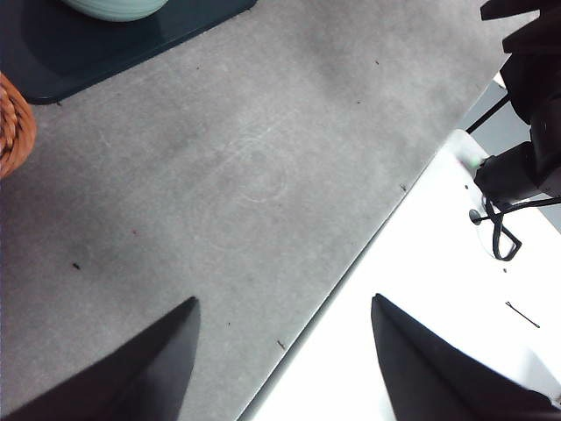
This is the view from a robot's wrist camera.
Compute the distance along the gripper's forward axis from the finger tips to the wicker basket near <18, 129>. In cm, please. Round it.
12 centimetres
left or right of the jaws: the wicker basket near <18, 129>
left
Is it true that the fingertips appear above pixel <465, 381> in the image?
yes
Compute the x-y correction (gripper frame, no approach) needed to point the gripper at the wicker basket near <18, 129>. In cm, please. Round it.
left 15 centimetres, up 4 centimetres
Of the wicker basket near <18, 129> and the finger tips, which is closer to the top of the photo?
the wicker basket near <18, 129>
